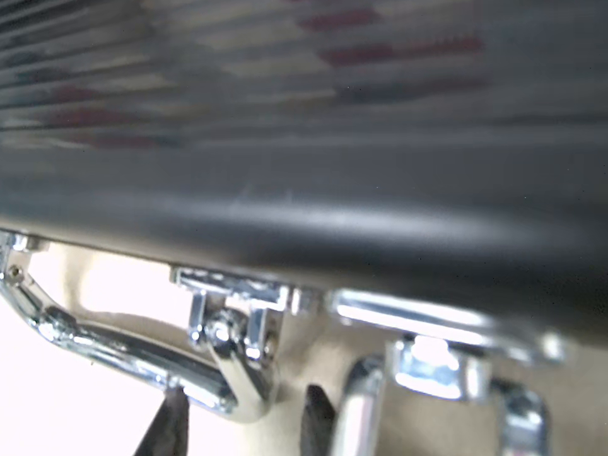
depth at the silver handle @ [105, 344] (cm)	13.9
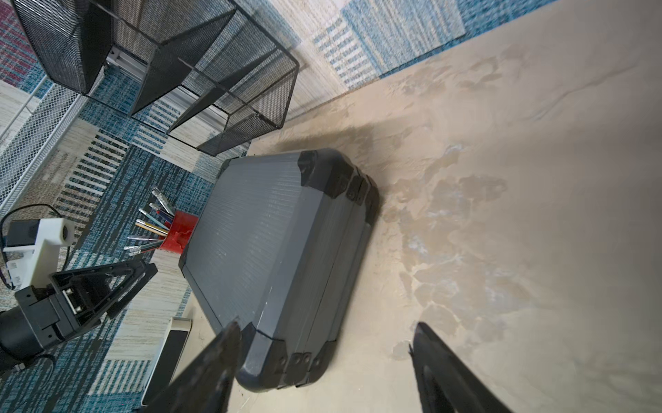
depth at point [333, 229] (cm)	22.7
